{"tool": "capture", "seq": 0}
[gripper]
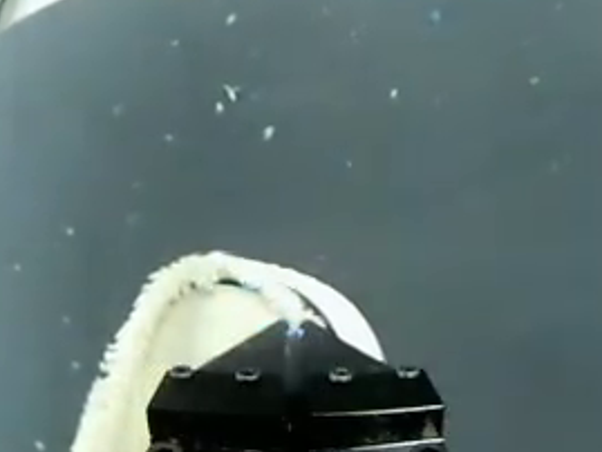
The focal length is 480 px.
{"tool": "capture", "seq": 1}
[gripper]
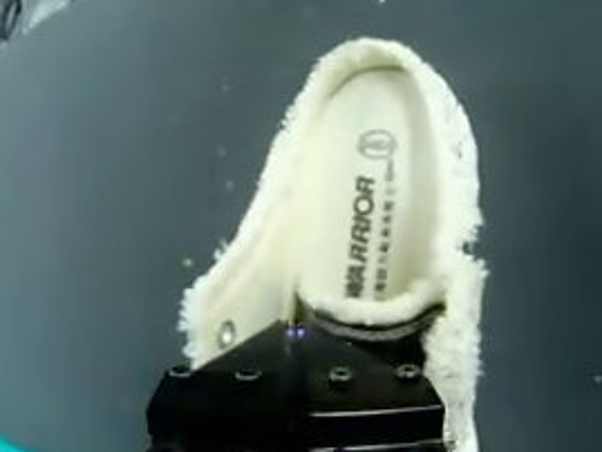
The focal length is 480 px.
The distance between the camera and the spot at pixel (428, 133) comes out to 152 millimetres.
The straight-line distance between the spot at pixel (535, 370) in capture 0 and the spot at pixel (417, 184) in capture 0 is 74 millimetres.
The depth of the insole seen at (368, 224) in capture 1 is 165 millimetres.
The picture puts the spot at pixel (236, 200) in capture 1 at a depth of 254 millimetres.
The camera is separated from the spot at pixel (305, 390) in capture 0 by 84 millimetres.
